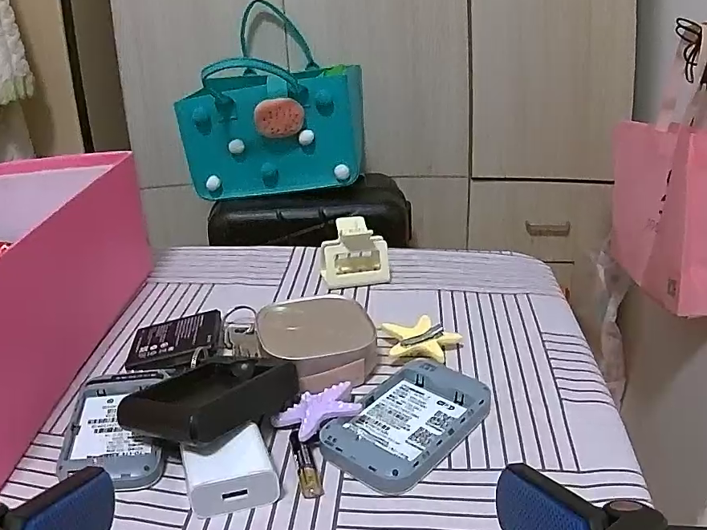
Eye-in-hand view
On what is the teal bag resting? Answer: On a black case.
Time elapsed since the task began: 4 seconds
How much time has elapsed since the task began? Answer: 4 seconds have elapsed since the task began.
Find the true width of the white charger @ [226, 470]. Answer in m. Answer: That'd be about 0.043 m.
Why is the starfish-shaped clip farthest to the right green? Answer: It is not green; it is yellow.
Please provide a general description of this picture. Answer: The picture shows assorted small items, including grey devices, a white charger and star-shaped clips, on a striped cloth, with bags and pale cabinets around them.
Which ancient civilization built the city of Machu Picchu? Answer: The Inca civilization.
